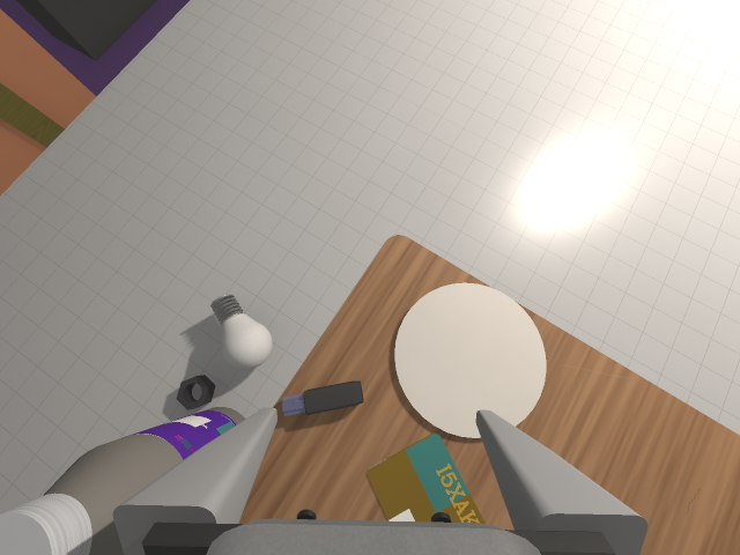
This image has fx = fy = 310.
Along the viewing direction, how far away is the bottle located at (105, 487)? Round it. Around 0.11m.
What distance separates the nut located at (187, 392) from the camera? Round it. Around 0.22m.
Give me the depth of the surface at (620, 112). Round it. Around 0.27m.
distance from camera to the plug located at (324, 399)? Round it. Around 0.20m.
